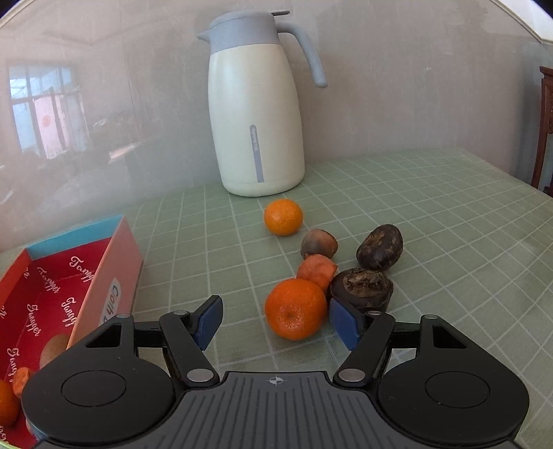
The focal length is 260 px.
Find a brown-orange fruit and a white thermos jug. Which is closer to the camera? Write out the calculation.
Brown-orange fruit: pixel (319, 244), depth ≈ 20.6 cm
White thermos jug: pixel (256, 114), depth ≈ 29.2 cm
Depths: 20.6 < 29.2
Closer: brown-orange fruit
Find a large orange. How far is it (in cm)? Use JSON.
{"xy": [294, 308], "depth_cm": 14.4}
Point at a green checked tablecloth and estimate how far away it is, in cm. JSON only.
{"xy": [432, 242], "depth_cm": 22.5}
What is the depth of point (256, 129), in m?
0.299
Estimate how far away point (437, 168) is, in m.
0.386
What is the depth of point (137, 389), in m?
0.049
